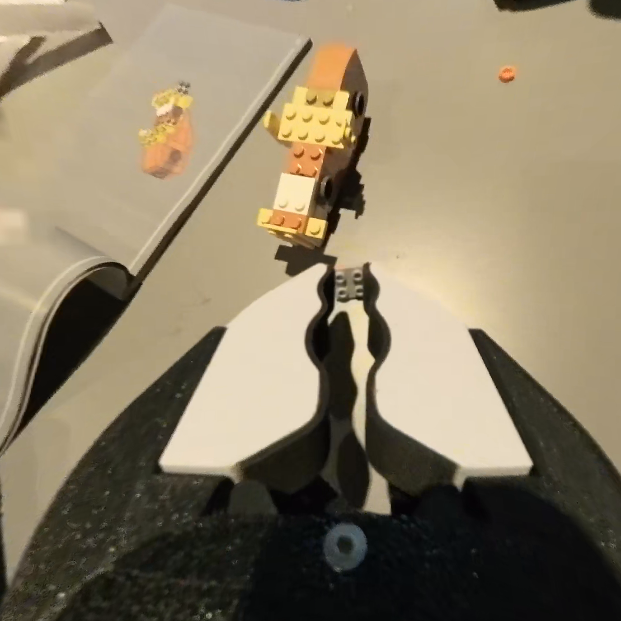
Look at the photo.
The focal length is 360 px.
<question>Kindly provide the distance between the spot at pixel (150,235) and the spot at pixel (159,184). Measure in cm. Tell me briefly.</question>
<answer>Looks like 3.4 centimetres.</answer>
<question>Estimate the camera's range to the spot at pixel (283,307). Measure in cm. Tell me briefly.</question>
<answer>Close to 10.4 centimetres.</answer>
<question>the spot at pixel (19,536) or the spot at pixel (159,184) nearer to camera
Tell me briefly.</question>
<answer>The spot at pixel (19,536), it seems.</answer>
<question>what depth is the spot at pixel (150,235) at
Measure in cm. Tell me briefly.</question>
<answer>20.8 centimetres.</answer>
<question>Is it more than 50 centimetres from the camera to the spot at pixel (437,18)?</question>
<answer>No.</answer>
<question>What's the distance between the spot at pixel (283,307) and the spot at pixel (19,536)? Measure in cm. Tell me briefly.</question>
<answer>approx 17.2 centimetres</answer>
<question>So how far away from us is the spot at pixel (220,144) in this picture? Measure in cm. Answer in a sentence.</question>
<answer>It's 21.8 centimetres away.</answer>
